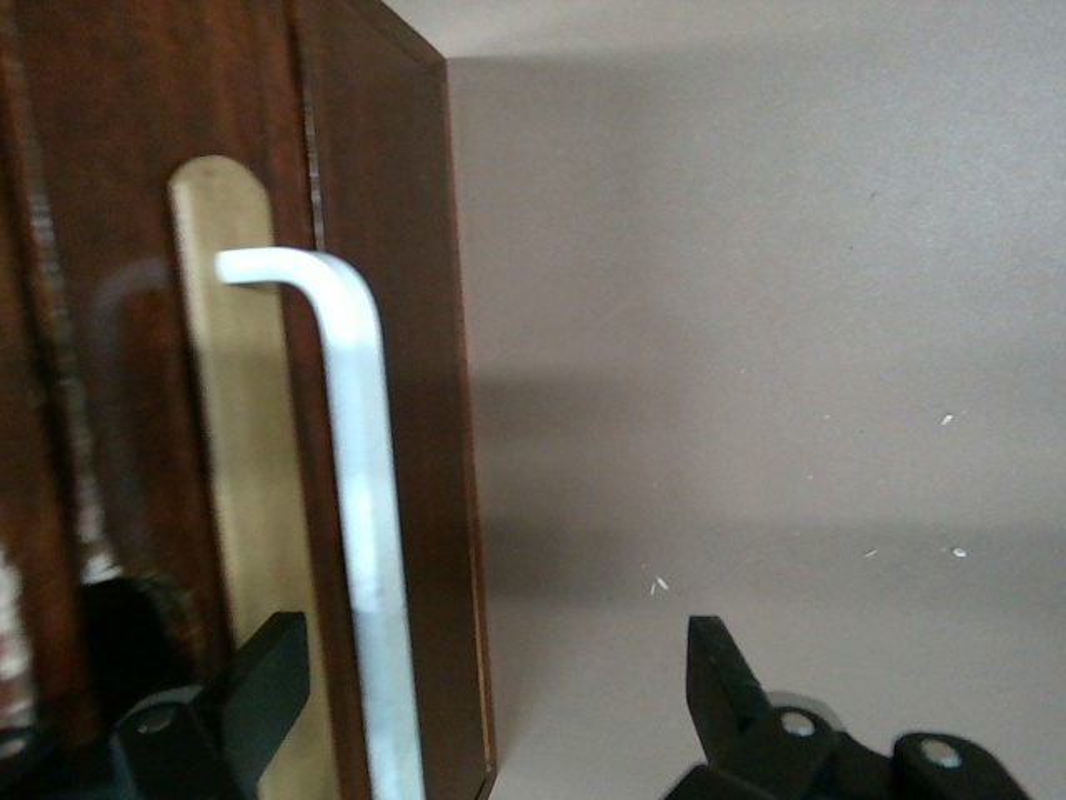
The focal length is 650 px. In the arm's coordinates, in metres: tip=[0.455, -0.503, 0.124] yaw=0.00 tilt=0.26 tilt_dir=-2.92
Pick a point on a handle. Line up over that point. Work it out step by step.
Handle: pixel (345, 312)
Going straight down, the gripper lands at: (591, 501)
Offset right in the image ≈ -0.024 m
Offset up in the image ≈ 0.086 m
Image right, in the arm's axes = (cos(yaw), sin(yaw)) = (cos(0.00), sin(0.00)) = (1.000, 0.000)
Image up, in the arm's axes = (-sin(yaw), cos(yaw)) = (0.000, 1.000)
Move = offset right × image right + offset up × image up = -0.024 × (1.000, 0.000) + 0.086 × (0.000, 1.000) = (-0.024, 0.086) m
Goal = tip + move = (0.455, -0.503) + (-0.024, 0.086) = (0.431, -0.417) m
Distance to move = √((-0.024)² + 0.086²) = 0.089 m
Lined up already (within 0.02 m)? 0.089 ≥ 0.02, so no
